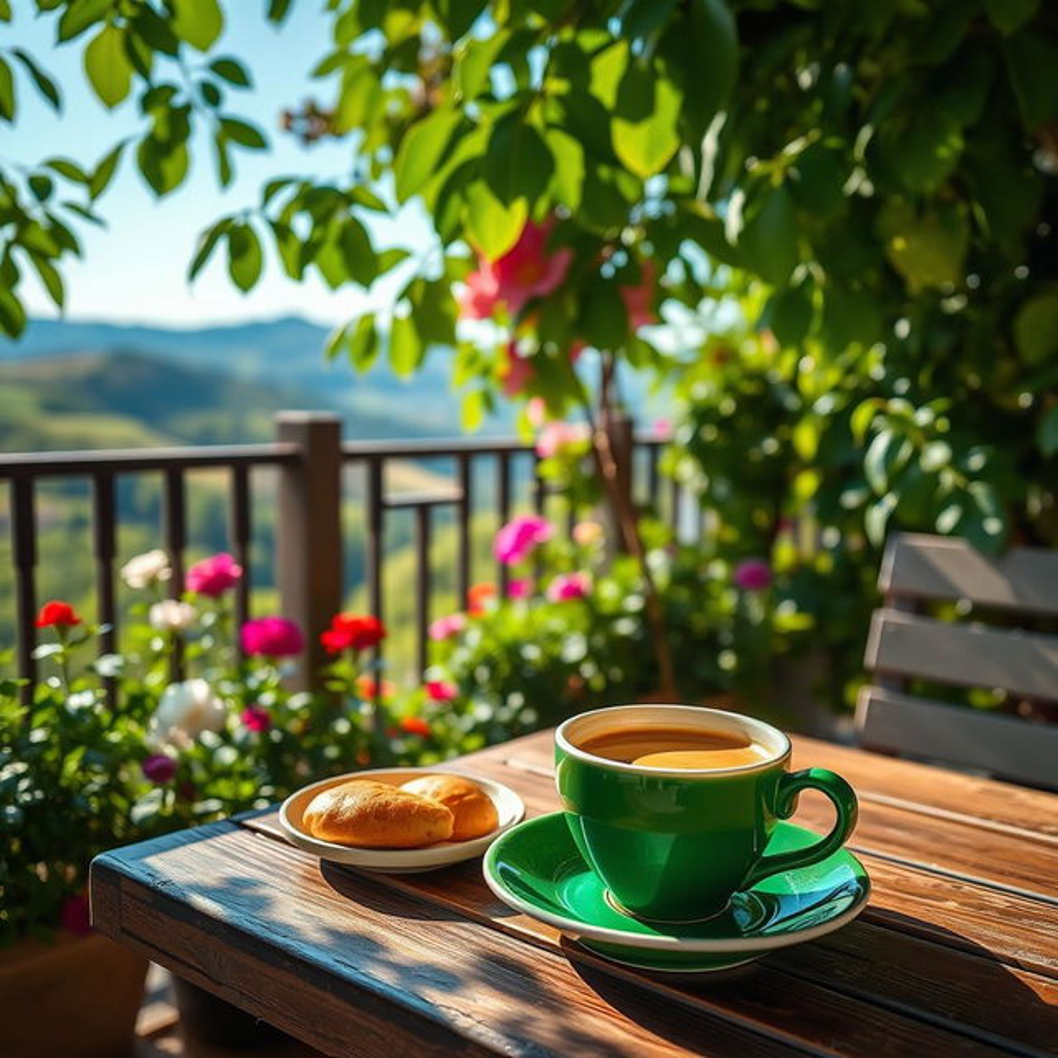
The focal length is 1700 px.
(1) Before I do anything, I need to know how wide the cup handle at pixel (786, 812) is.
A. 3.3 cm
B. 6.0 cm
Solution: A. 3.3 cm
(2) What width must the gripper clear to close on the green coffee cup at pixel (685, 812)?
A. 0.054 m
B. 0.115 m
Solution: B. 0.115 m
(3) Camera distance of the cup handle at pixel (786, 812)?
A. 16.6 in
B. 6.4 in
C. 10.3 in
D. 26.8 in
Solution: D. 26.8 in
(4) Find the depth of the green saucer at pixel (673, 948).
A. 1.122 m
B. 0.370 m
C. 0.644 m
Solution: C. 0.644 m
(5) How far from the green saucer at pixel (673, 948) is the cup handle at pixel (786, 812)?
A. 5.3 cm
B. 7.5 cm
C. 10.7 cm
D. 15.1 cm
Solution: B. 7.5 cm
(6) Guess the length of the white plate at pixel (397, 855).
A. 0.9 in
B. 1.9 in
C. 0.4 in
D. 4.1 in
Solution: D. 4.1 in
